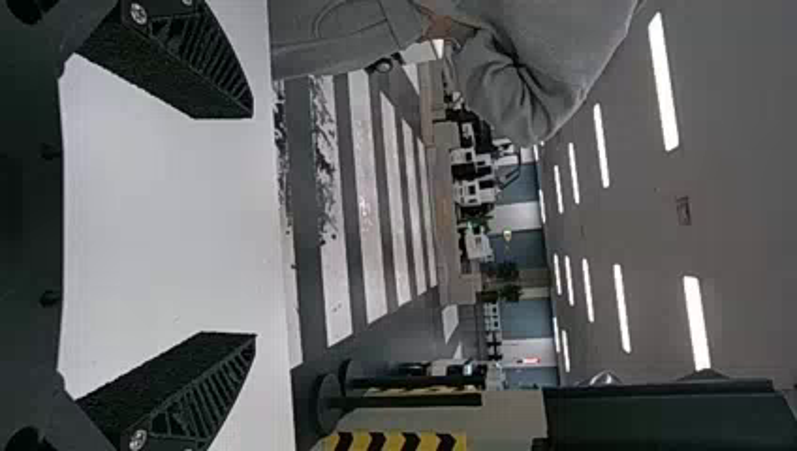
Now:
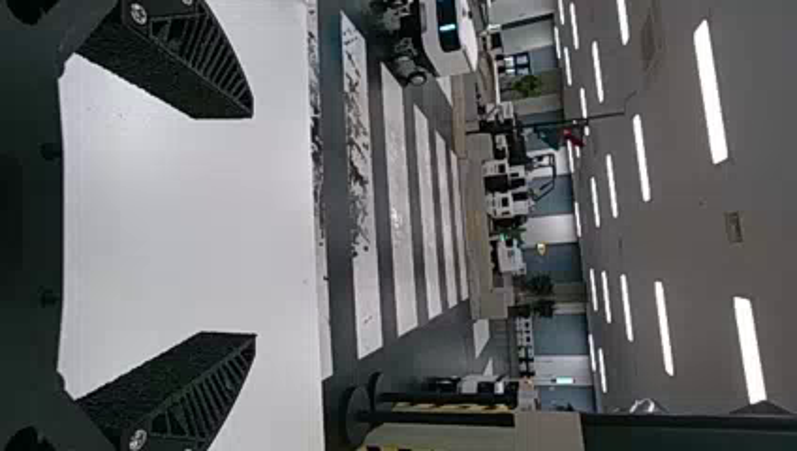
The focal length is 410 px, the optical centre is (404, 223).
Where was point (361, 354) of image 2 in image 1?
[331, 342]
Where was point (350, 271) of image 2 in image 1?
[318, 259]
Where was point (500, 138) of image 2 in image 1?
[467, 126]
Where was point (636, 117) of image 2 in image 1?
[596, 106]
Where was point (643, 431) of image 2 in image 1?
[600, 401]
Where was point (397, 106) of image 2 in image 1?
[363, 93]
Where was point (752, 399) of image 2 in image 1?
[698, 367]
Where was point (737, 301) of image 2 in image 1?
[686, 280]
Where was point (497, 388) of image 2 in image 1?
[465, 370]
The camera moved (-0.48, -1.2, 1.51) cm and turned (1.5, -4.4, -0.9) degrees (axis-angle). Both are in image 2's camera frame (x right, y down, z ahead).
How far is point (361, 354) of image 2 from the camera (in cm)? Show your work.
Same point in image 1: (331, 342)
Lens distortion: small
Without the rotation = (331, 342) rotated by (-1.5, 4.4, 0.9) degrees = (361, 351)
Shift in y = 351 - 354 = -3 px, too small to triangulate
Estimated depth ~ 248.9 cm
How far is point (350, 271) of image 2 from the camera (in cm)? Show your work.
Same point in image 1: (318, 259)
Lens distortion: small
Without the rotation = (318, 259) rotated by (-1.5, 4.4, 0.9) degrees = (350, 268)
Shift in y = 268 - 271 = -3 px, too small to triangulate
Estimated depth ~ 244.6 cm
